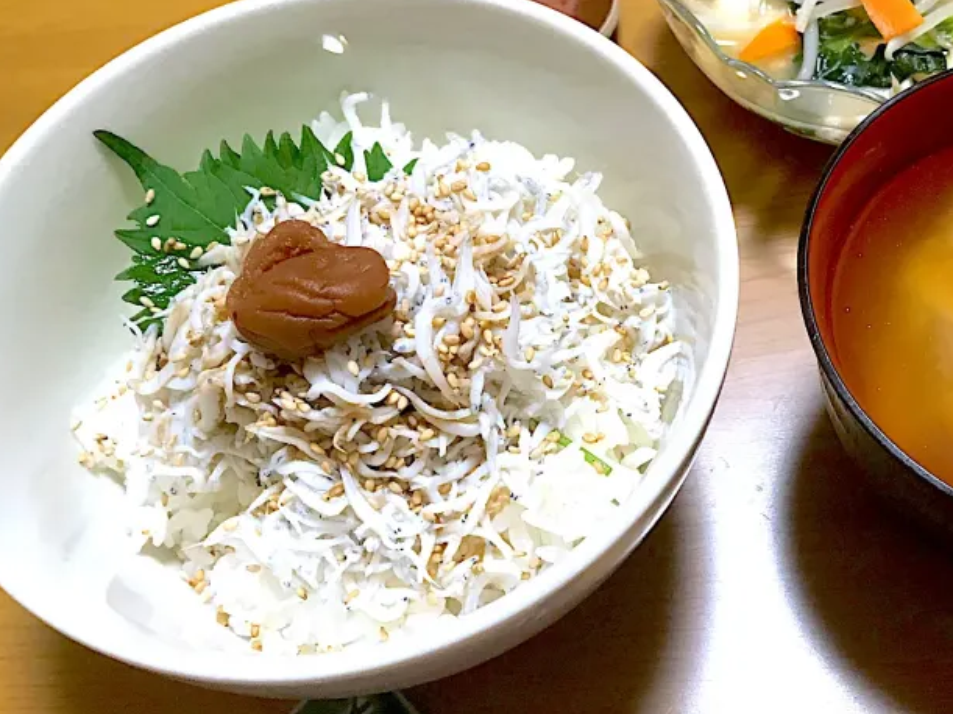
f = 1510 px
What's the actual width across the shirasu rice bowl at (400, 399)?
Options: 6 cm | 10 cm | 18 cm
10 cm
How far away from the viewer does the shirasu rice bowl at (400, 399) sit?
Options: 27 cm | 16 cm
27 cm
